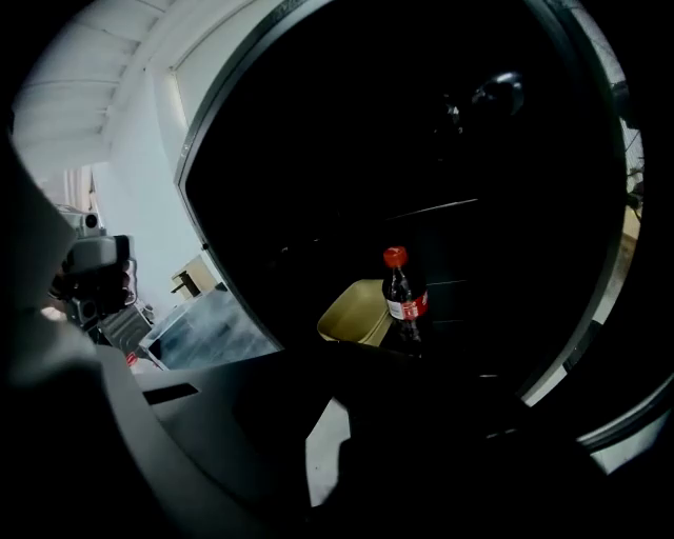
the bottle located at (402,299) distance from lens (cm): 19.4
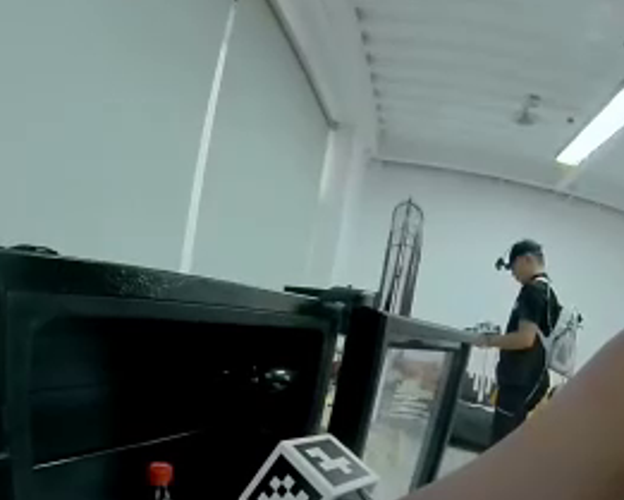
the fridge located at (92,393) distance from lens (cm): 44.7
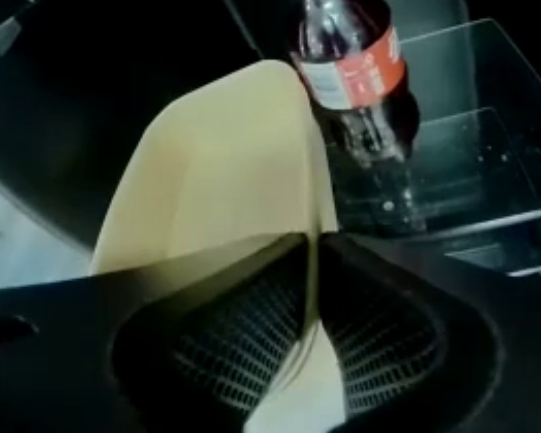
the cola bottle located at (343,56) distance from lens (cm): 13.7
